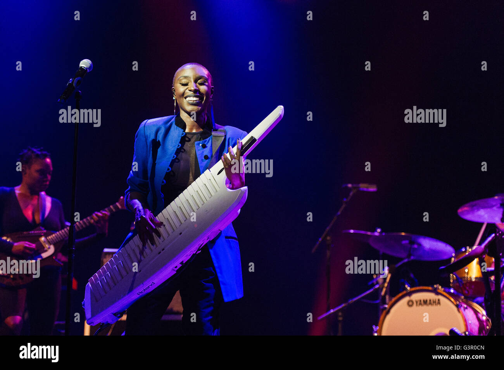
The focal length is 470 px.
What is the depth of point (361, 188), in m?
4.820
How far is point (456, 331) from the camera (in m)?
3.492
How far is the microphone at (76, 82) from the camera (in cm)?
298.6
